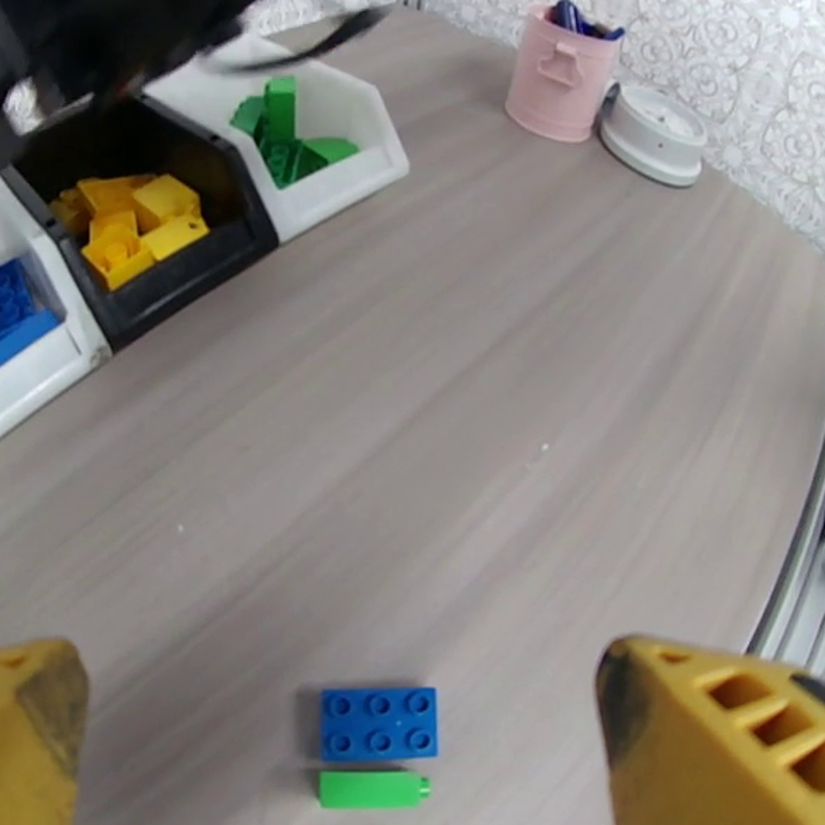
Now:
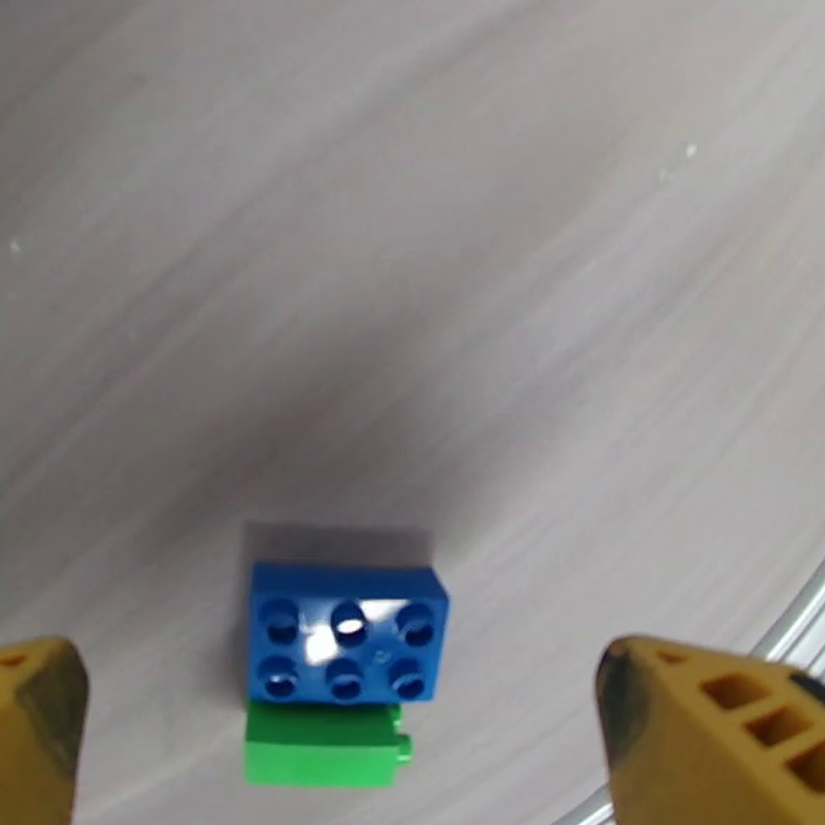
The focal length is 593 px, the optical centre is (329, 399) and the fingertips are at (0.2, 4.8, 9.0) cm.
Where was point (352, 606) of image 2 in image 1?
[379, 695]
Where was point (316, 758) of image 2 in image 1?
[366, 784]
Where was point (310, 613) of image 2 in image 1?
[354, 701]
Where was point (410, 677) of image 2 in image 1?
[420, 733]
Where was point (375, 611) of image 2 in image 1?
[393, 695]
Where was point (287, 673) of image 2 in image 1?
[343, 738]
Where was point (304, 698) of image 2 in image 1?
[355, 756]
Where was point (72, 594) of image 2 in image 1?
[196, 727]
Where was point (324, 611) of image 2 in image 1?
[362, 698]
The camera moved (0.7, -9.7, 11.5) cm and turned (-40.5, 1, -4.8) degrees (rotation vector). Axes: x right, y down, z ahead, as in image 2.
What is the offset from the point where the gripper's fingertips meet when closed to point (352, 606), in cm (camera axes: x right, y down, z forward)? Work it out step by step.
Same point in image 1: (379, 695)
Lens distortion: too large to triangulate
Estimated depth: about 13.1 cm
Right of the camera: about 0.5 cm
Down from the camera: about 4.8 cm
Offset = (right, down, depth) - fingertips = (0.5, 4.8, 13.1) - (0.2, 4.8, 9.0) = (0.3, 0.0, 4.1) cm
Would the fingertips close on that exact spot? no
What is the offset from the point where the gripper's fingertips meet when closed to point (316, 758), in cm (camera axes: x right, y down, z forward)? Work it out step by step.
Same point in image 1: (366, 784)
Lens distortion: too large to triangulate
Estimated depth: about 12.4 cm
Right of the camera: about -0.3 cm
Down from the camera: about 8.8 cm
Offset = (right, down, depth) - fingertips = (-0.3, 8.8, 12.4) - (0.2, 4.8, 9.0) = (-0.5, 4.0, 3.4) cm
Would the fingertips close on that exact spot? no
